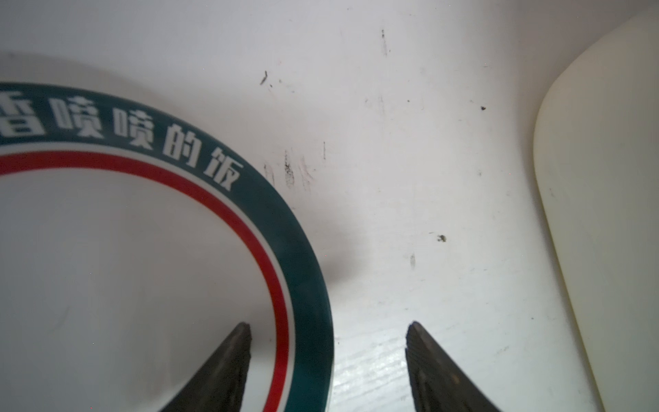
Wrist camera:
forward distance from the gripper tips along the gripper's axis to the teal-banded plate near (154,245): 1.4 cm
sideways offset of the teal-banded plate from fingertips: 6.8 cm to the left
Own-frame vertical gripper shift toward the teal-banded plate: Up
